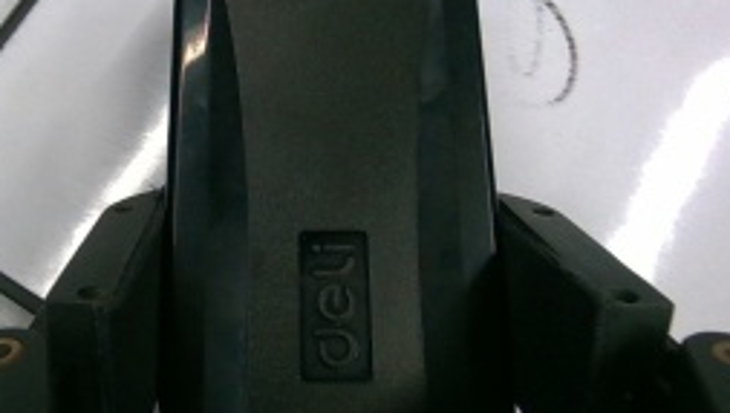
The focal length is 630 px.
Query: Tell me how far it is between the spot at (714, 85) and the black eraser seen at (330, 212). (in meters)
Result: Roughly 0.097 meters.
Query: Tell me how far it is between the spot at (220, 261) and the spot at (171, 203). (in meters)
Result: Roughly 0.011 meters.
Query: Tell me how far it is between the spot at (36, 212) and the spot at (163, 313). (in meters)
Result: Roughly 0.060 meters.
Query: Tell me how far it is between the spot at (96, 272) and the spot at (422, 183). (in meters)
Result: Roughly 0.043 meters.
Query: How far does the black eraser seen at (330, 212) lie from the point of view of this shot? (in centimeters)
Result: I'd say 8.3 centimeters.
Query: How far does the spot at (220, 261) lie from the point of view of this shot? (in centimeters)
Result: 7.9 centimeters.
